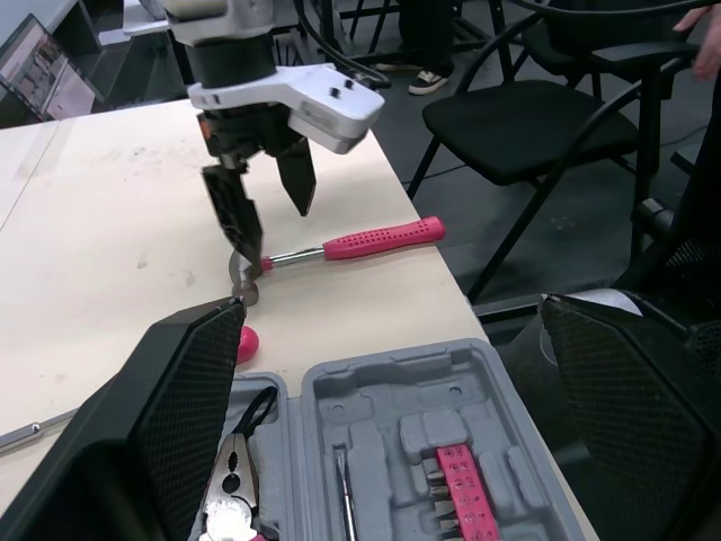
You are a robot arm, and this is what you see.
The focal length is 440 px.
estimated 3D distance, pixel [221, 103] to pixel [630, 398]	24.4cm
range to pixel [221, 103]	24.8cm
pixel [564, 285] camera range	127.4cm
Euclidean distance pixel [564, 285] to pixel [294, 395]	118.5cm
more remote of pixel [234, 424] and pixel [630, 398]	pixel [234, 424]
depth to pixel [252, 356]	29.0cm
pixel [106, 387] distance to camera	6.3cm
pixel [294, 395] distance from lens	27.0cm
